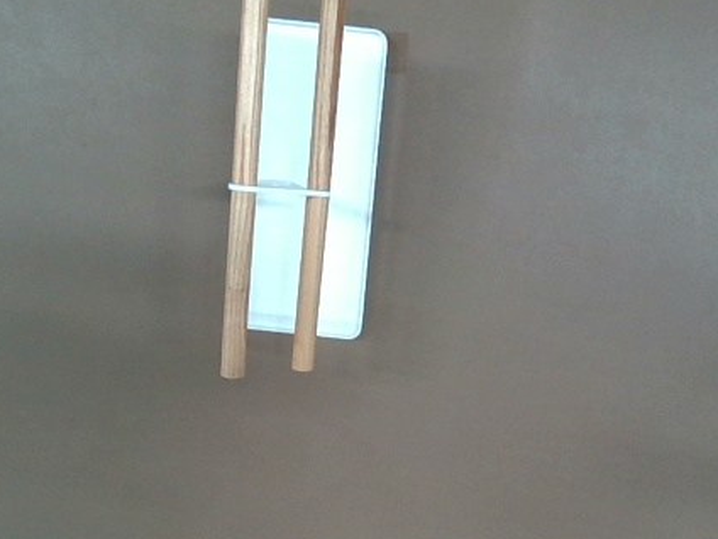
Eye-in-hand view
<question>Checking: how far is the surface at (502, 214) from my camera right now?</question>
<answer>51.9 cm.</answer>
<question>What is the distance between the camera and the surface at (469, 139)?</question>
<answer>51.4 cm.</answer>
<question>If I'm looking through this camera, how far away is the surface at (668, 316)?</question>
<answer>51.8 cm.</answer>
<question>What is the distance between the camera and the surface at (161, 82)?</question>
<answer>52.8 cm.</answer>
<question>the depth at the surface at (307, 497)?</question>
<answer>56.2 cm.</answer>
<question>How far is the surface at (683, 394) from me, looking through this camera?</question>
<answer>52.4 cm.</answer>
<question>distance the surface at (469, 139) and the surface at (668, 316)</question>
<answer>21.6 cm.</answer>
